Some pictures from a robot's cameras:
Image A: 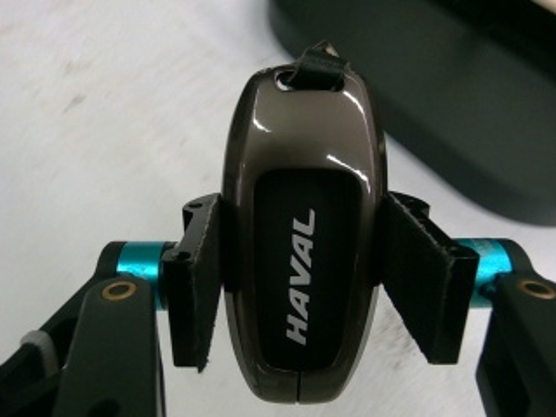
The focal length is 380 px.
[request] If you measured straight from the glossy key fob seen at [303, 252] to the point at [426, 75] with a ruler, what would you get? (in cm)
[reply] About 24.6 centimetres.
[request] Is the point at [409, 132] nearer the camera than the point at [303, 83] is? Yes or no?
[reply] No.
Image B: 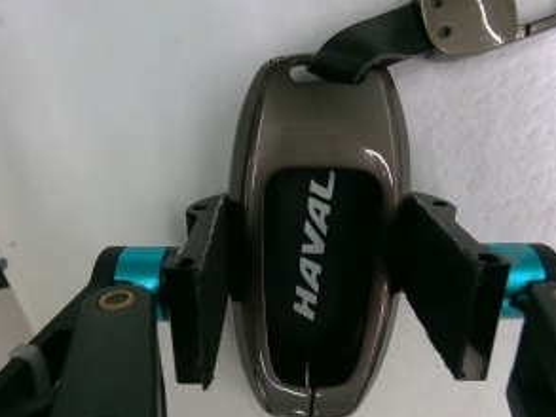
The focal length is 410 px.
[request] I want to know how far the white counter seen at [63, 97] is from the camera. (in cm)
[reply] About 12.3 centimetres.
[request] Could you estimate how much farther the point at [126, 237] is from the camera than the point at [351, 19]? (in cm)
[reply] About 2.0 centimetres.
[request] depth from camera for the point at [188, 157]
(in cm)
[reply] About 12.8 centimetres.
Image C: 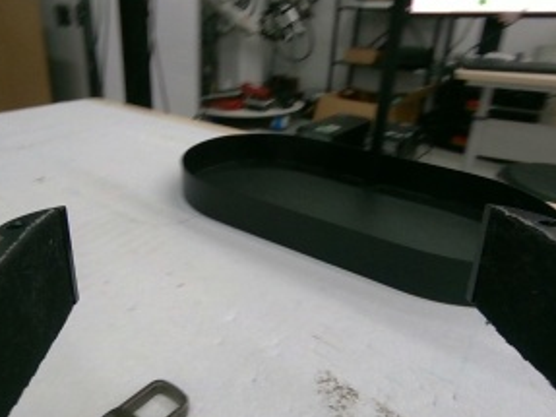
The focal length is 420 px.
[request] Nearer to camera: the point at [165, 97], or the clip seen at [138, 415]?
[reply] The clip seen at [138, 415].
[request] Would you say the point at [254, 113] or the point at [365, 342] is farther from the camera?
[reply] The point at [254, 113].
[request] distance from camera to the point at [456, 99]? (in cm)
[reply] About 220.5 centimetres.
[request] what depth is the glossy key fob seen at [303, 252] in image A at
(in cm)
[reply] About 9.4 centimetres.
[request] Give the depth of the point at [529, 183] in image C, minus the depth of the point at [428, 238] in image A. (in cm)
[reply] 93.4 centimetres.
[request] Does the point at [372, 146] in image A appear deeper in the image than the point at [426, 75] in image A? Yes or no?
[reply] No.
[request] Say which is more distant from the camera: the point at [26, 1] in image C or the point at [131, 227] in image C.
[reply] The point at [26, 1] in image C.
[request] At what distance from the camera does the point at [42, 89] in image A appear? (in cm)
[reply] About 25.8 centimetres.
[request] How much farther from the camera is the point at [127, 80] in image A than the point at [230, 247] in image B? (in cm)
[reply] 17.0 centimetres.
